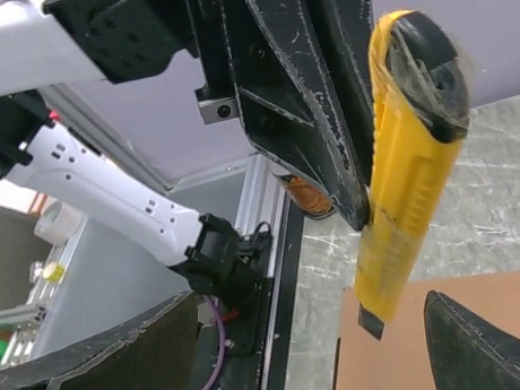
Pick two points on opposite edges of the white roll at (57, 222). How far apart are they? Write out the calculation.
True size ≈ 8.0 cm
Opposite edges: (41, 214), (74, 232)
Size in the image = √((74 - 41)² + (232 - 214)²) = 38 px
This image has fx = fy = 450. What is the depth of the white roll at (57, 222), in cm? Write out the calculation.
Depth = focal length · true size / size in the image = 450 · 8.0 / 38 = 94.7 cm
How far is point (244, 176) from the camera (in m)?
0.82
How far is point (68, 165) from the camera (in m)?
0.45
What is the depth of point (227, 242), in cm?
56.8
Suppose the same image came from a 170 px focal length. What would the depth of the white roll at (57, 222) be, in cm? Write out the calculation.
Depth = focal length · true size / size in the image = 170 · 8.0 / 38 = 35.8 cm
